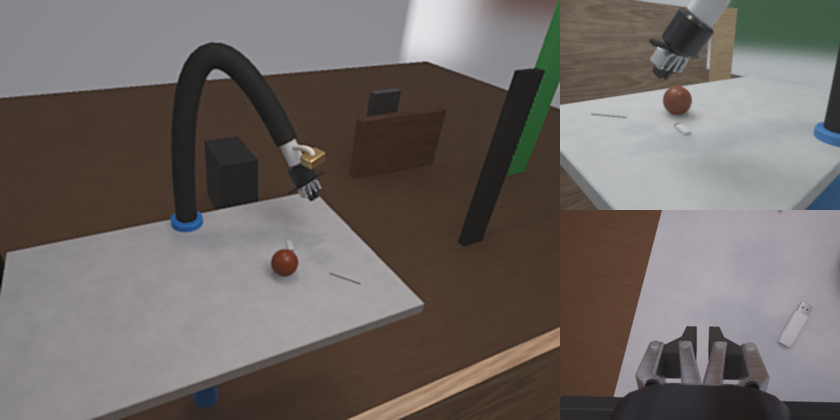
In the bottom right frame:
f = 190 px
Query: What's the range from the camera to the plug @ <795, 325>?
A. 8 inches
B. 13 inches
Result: A. 8 inches
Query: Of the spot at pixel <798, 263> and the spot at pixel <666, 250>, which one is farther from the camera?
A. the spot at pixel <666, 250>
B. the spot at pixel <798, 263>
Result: A. the spot at pixel <666, 250>
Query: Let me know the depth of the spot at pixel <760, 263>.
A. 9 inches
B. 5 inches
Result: A. 9 inches
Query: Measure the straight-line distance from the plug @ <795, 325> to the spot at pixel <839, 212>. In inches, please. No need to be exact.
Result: 5 inches.
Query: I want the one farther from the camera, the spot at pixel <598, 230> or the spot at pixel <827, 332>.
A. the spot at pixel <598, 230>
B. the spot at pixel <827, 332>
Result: A. the spot at pixel <598, 230>
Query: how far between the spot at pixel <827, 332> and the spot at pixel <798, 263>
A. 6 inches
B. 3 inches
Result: B. 3 inches
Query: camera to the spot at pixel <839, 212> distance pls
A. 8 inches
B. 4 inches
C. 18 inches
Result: A. 8 inches
